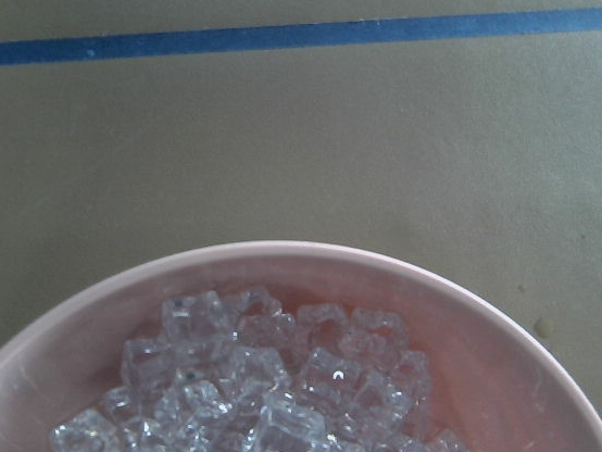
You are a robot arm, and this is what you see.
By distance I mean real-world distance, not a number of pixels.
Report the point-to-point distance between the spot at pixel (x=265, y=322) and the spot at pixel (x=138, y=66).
About 12.9 centimetres
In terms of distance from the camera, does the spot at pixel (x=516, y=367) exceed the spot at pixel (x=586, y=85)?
No
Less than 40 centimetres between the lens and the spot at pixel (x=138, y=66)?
Yes
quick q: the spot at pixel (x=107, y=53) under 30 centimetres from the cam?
Yes
